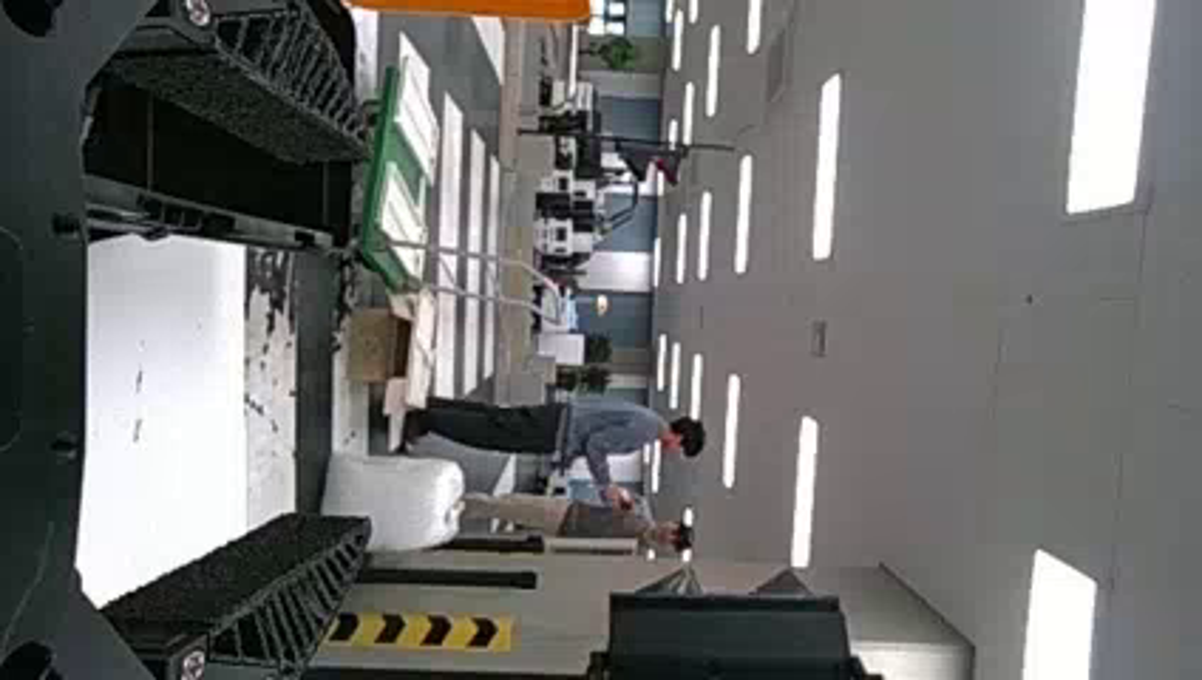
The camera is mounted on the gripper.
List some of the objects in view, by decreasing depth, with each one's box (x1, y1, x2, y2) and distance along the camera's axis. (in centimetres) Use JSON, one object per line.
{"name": "green potted plant", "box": [581, 366, 612, 394], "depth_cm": 1298.1}
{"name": "green potted plant", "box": [584, 334, 612, 366], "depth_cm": 1295.2}
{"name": "green potted plant", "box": [584, 37, 641, 71], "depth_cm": 1268.7}
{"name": "cardboard box", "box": [349, 309, 414, 382], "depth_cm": 276.5}
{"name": "yellow black striped barrier", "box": [326, 612, 516, 654], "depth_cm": 251.7}
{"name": "white plastic bag", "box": [323, 456, 465, 552], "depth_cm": 248.1}

